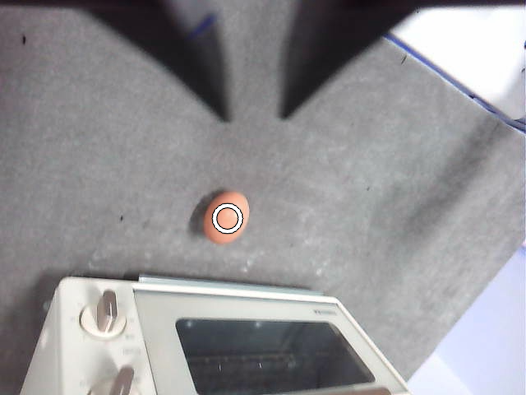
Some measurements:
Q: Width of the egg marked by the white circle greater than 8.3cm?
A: no
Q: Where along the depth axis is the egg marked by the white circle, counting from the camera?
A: 36cm
